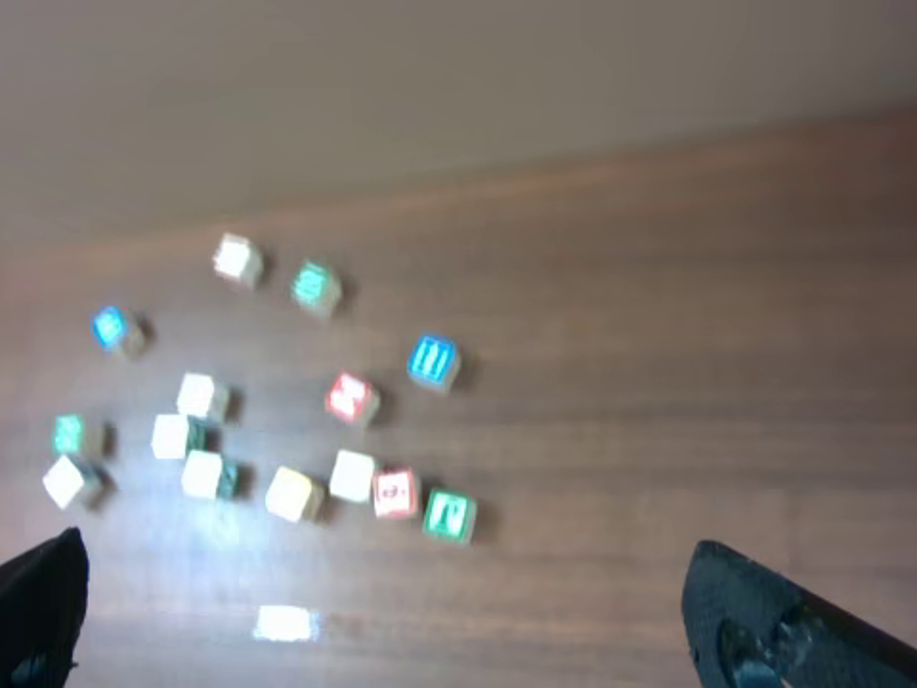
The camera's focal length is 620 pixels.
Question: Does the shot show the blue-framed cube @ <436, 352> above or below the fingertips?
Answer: Above.

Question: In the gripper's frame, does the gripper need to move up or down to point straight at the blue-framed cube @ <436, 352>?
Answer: Down.

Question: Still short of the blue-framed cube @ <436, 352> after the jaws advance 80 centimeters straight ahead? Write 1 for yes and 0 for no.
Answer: 0

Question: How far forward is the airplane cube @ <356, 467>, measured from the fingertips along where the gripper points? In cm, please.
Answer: Approximately 31.6 centimeters.

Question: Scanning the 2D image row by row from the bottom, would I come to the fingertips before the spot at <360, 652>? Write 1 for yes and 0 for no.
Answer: 0.

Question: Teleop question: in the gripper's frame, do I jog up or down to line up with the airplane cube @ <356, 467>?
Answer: Down.

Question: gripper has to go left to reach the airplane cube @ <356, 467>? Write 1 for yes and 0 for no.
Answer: 1

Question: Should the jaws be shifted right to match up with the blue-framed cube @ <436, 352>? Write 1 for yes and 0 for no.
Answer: 1

